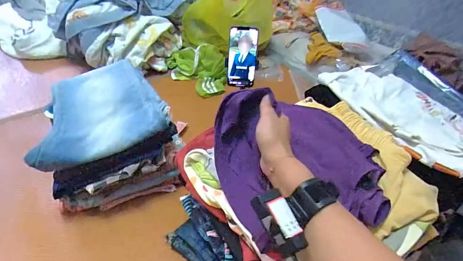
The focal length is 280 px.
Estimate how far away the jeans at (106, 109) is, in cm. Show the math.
Edge pixels: (24, 157), (170, 108)
True size across the line of sight ≈ 34.9 cm
Size in the image = √((170 − 24)² + (157 − 108)²) = 154 px
Depth = focal length × true size ÷ size in the image = 280 × 34.9 ÷ 154 = 63.5 cm
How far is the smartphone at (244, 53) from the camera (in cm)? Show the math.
Edge pixels: (244, 26), (242, 88)
True size across the line of sight ≈ 16.0 cm
Size in the image = √((244 − 242)² + (88 − 26)²) = 62 px
Depth = focal length × true size ÷ size in the image = 280 × 16.0 ÷ 62 = 72.3 cm
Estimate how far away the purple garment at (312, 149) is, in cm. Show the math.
Edge pixels: (216, 169), (384, 169)
True size across the line of sight ≈ 24.4 cm
Size in the image = 384 − 216 = 168 px
Depth = focal length × true size ÷ size in the image = 280 × 24.4 ÷ 168 = 40.7 cm
